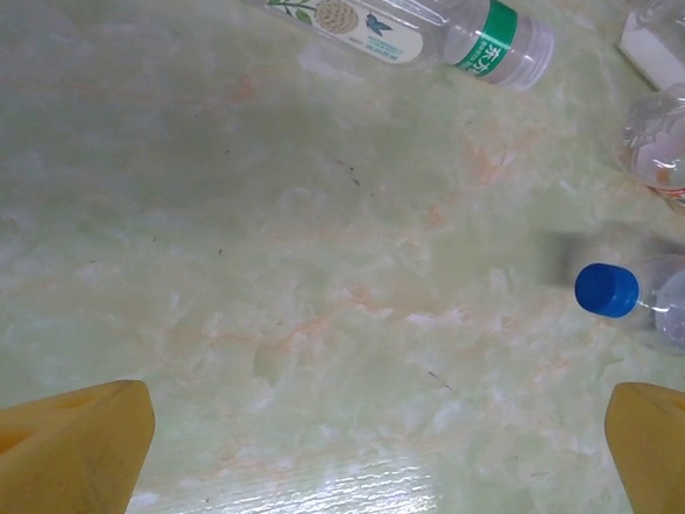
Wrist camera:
To face the green-banded label seen at (487, 53) head-on, the hand should translate 5.6 centimeters to the right and 3.8 centimeters up.
The approach depth from the fingertips to the blue-capped bottle seen at (677, 303) is about 14.8 centimeters.
Only counting the approach direction, the blue cap is forward of the fingertip plane by 14.3 centimeters.
Seen from the wrist camera, the blue-capped bottle seen at (677, 303) is offset from the fingertips by 17.6 centimeters to the right.
Along the gripper's pointing direction, the green-banded label seen at (487, 53) lies ahead of the fingertips by 18.9 centimeters.
I need to move sideways to line up with the blue cap, and the move is 12.9 centimeters to the right.
